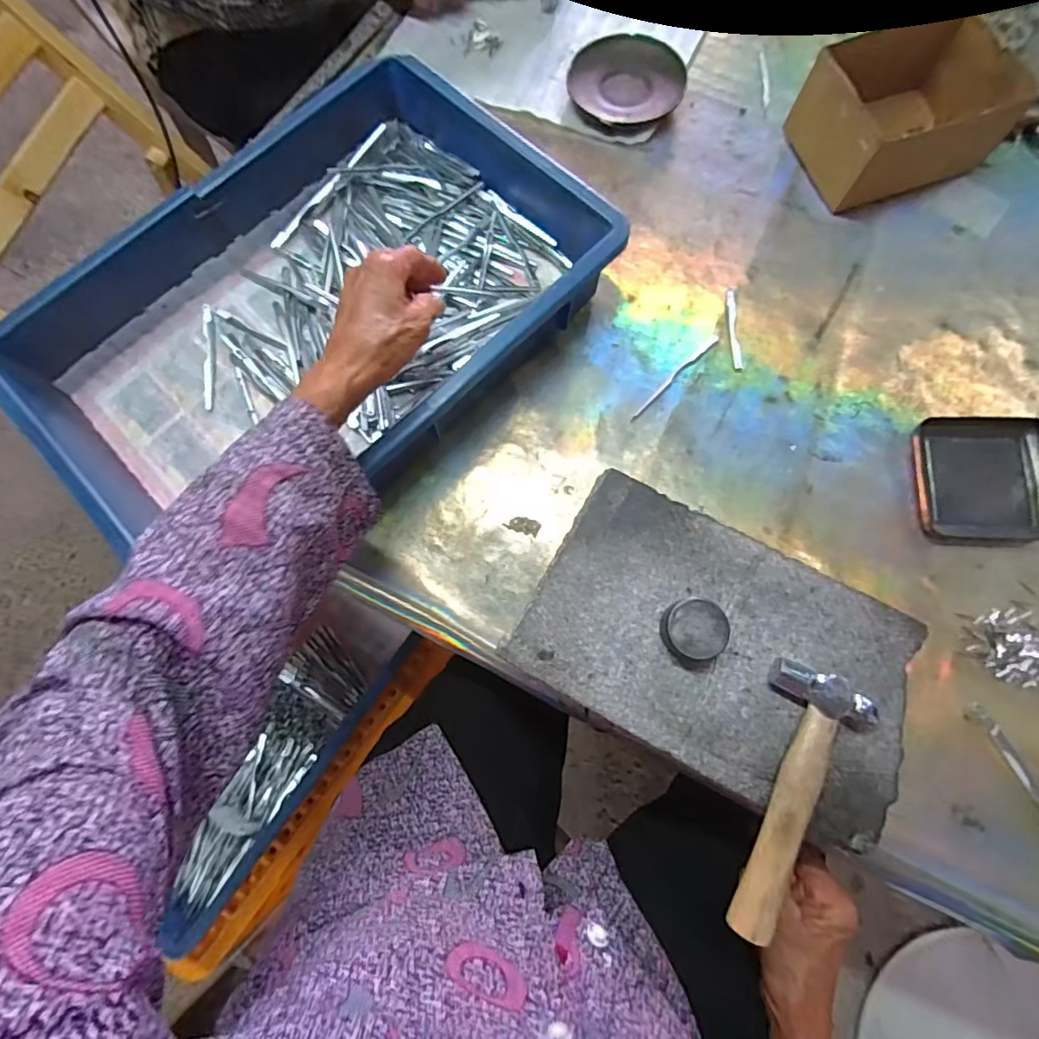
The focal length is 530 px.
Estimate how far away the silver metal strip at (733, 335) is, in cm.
46.1
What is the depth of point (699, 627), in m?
0.32
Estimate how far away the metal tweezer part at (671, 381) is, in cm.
44.4
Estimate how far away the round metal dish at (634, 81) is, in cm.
53.4
